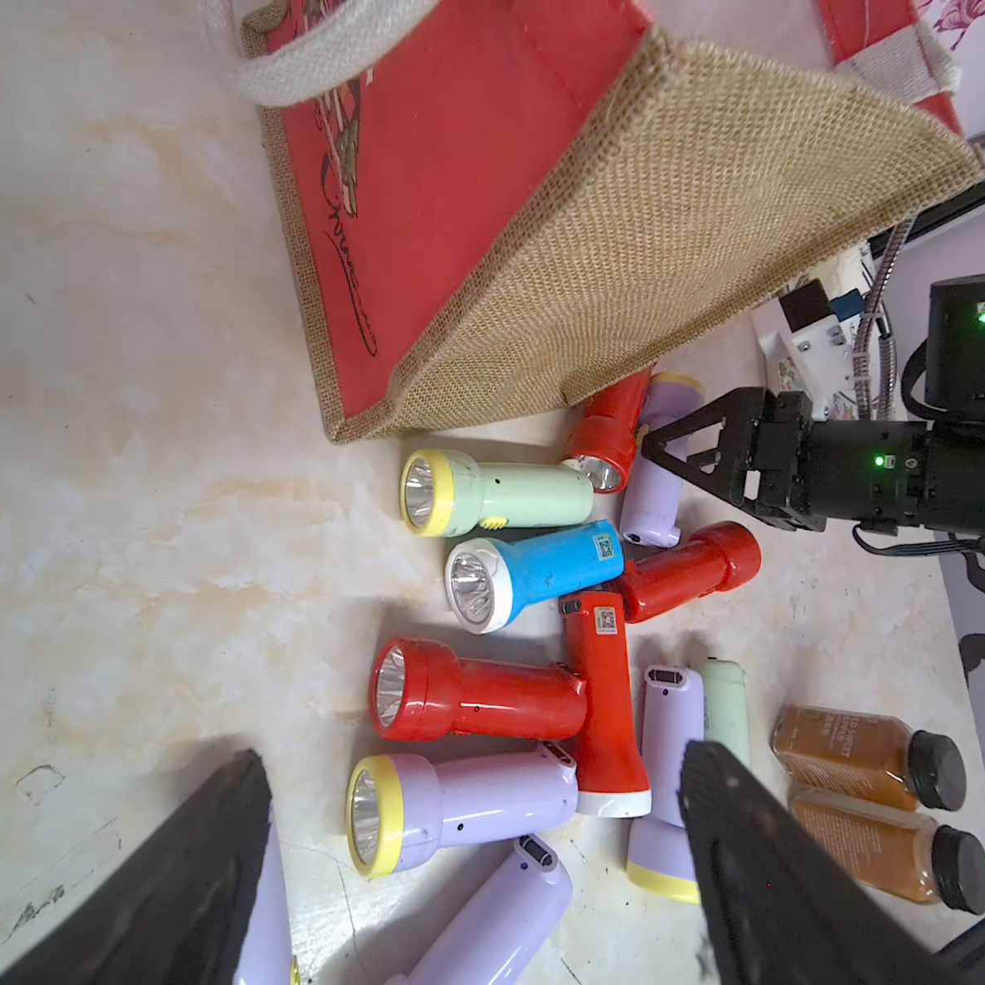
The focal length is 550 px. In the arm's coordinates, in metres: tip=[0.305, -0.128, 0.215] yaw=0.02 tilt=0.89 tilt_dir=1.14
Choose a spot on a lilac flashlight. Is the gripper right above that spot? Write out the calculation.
Lilac flashlight: pixel (483, 952)
Spot straight below the gripper: (270, 703)
Error right in the image ~ 0.102 m
Error up in the image ~ -0.105 m
Image right, in the arm's axes = (cos(yaw), sin(yaw)) = (cos(0.02), sin(0.02)) = (1.000, 0.020)
Image up, in the arm's axes = (-sin(yaw), cos(yaw)) = (-0.020, 1.000)
Move = error right * image right + error up * image up = 0.102 * (1.000, 0.020) + (-0.105) * (-0.020, 1.000) = (0.104, -0.103) m
Target = tip + move = (0.305, -0.128) + (0.104, -0.103) = (0.409, -0.231) m
Length of the move = sqrt(0.104**2 + (-0.103)**2) = 0.146 m
Lined up (within 0.02 m)? 0.146 >= 0.02, so no
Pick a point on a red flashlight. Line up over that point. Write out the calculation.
Red flashlight: pixel (712, 562)
Spot straight below the gripper: (270, 703)
Error right in the image ~ 0.287 m
Error up in the image ~ 0.079 m
Image right, in the arm's axes = (cos(yaw), sin(yaw)) = (cos(0.02), sin(0.02)) = (1.000, 0.020)
Image up, in the arm's axes = (-sin(yaw), cos(yaw)) = (-0.020, 1.000)
Move = error right * image right + error up * image up = 0.287 * (1.000, 0.020) + 0.079 * (-0.020, 1.000) = (0.285, 0.085) m
Target = tip + move = (0.305, -0.128) + (0.285, 0.085) = (0.590, -0.043) m
Length of the move = sqrt(0.285**2 + 0.085**2) = 0.297 m
Lined up before moving (within 0.02 m)? 0.297 >= 0.02, so no
